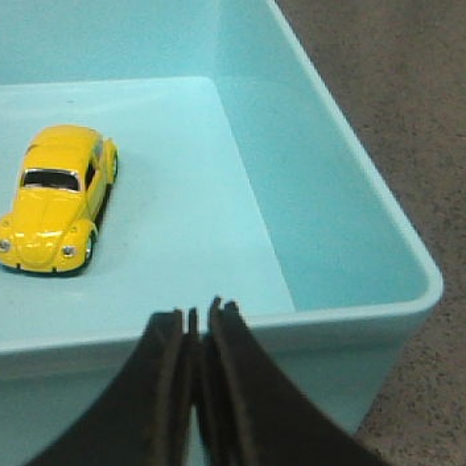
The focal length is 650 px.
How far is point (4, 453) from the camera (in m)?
0.205
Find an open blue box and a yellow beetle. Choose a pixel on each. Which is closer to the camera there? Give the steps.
Open blue box: at (351, 312), depth: about 18.2 cm
Yellow beetle: at (57, 199), depth: about 32.0 cm
Depths: 18.2 < 32.0
Closer: open blue box
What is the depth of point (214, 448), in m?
0.102
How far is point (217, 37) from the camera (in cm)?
44.7
